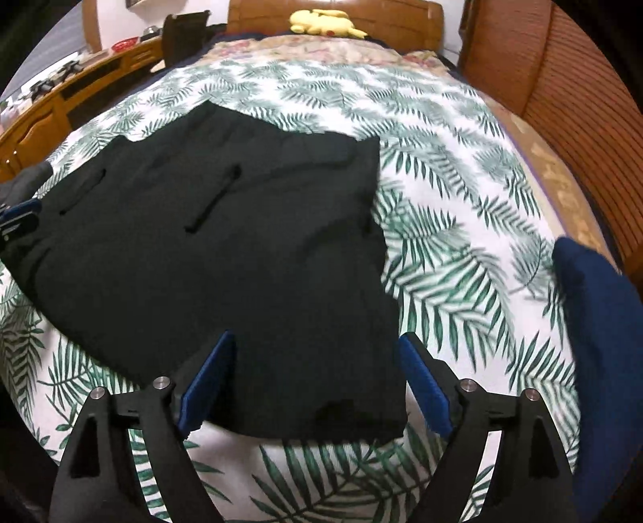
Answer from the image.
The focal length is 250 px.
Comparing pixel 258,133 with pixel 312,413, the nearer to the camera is pixel 312,413.
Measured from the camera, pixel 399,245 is 20.9 centimeters away.
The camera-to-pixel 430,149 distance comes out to 30.7 centimeters.
